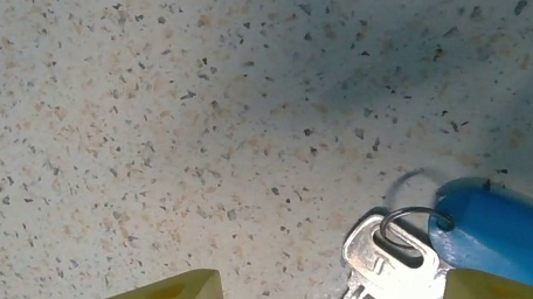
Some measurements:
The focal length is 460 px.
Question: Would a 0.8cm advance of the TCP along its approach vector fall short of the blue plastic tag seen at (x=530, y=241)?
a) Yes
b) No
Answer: a)

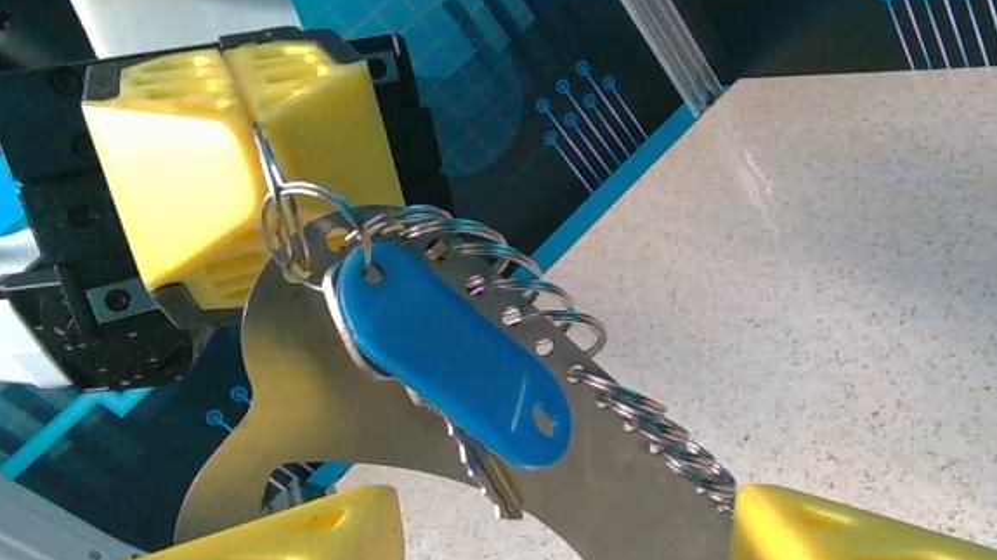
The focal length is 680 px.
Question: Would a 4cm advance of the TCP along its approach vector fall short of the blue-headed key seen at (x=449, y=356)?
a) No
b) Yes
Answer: a)

